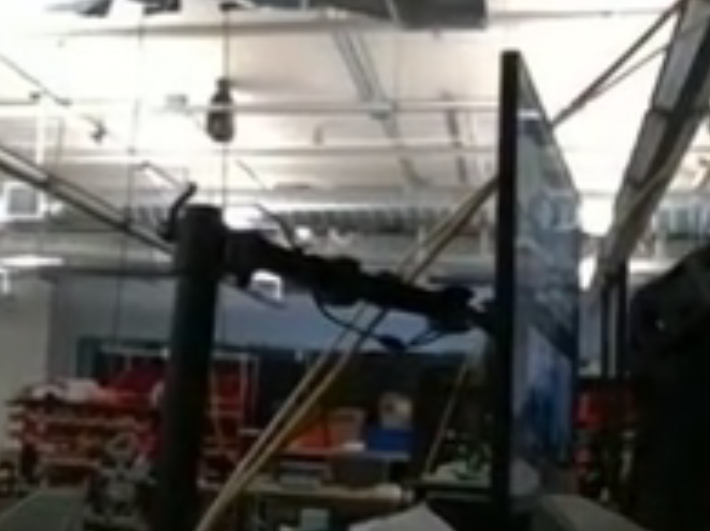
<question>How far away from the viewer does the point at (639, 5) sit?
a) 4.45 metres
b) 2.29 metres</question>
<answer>a</answer>
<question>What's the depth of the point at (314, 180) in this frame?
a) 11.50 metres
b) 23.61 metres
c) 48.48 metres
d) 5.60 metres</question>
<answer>d</answer>
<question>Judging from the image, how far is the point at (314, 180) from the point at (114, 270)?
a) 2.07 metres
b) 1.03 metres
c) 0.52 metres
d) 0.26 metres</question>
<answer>b</answer>
